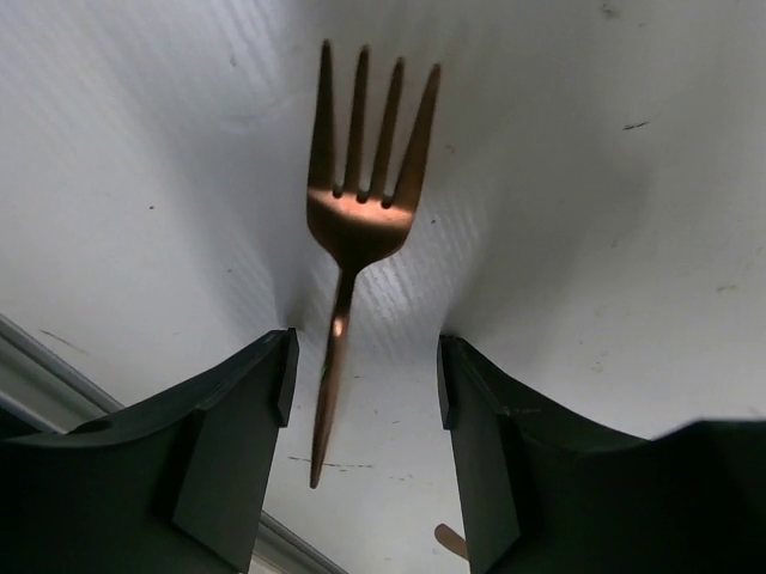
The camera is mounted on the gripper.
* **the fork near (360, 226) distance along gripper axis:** 0.2 inches
